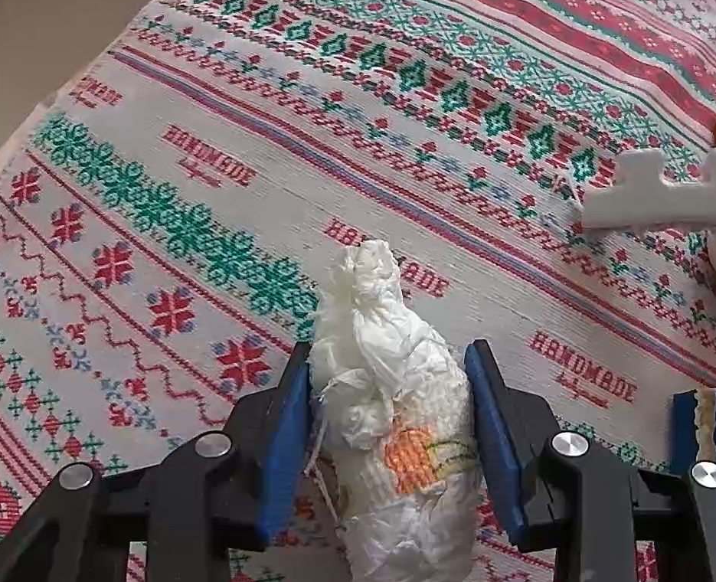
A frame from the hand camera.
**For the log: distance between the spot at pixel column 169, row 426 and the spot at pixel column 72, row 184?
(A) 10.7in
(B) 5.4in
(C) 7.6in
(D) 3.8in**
D

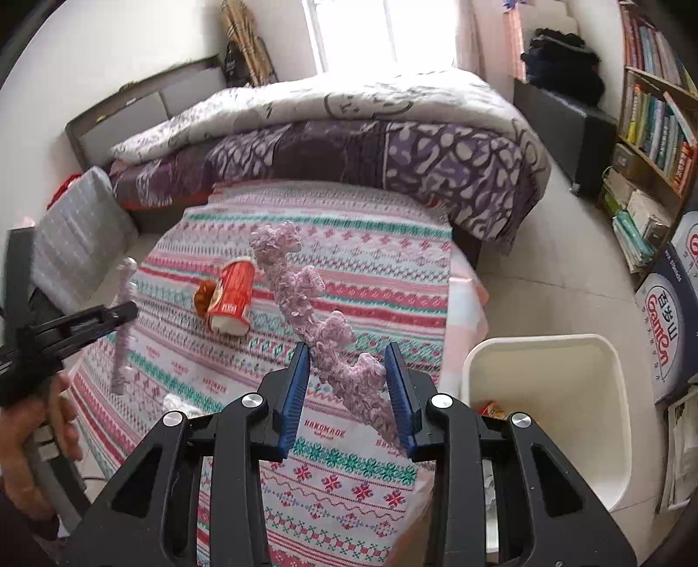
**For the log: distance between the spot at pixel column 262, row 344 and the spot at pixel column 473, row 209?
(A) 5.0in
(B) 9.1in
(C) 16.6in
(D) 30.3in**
C

